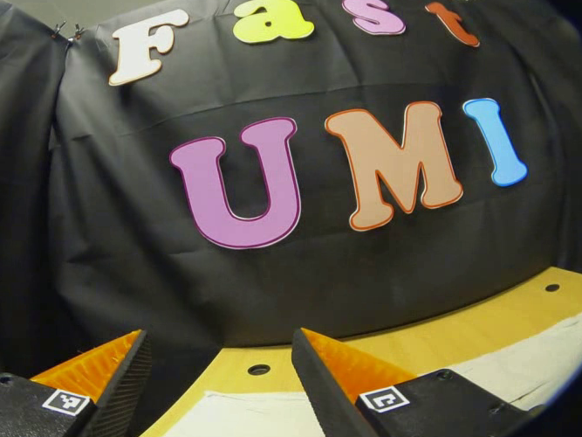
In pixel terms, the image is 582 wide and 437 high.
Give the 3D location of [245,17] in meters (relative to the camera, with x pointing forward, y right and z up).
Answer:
(0.629, -0.087, 0.679)

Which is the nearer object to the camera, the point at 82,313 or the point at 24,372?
the point at 24,372

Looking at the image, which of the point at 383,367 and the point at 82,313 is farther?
the point at 82,313

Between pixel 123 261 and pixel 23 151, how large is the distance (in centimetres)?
46.8

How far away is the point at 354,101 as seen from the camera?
635mm

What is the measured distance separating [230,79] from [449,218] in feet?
2.25

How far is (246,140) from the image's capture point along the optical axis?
61.6 cm

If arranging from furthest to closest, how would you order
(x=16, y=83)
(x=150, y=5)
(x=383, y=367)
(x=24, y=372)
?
(x=150, y=5)
(x=16, y=83)
(x=24, y=372)
(x=383, y=367)

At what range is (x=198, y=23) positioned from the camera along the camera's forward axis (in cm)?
62.4

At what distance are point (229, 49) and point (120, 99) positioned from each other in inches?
13.74

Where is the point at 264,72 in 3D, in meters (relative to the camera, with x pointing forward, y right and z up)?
(0.624, -0.046, 0.419)

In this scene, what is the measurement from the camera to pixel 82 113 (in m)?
0.60

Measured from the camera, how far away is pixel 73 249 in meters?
0.59

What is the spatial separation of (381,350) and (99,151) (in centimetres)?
92.4

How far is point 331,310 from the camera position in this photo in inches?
26.46

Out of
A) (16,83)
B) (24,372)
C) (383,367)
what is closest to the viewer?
(383,367)

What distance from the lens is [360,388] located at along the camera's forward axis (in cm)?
8.6

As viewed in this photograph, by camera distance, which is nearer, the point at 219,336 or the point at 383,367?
the point at 383,367

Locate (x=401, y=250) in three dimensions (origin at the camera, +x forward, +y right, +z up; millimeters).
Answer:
(651, 278, -88)

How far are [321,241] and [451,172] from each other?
406mm

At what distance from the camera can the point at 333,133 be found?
2.056 ft

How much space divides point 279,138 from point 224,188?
18.4cm

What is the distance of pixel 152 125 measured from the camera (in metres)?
0.61
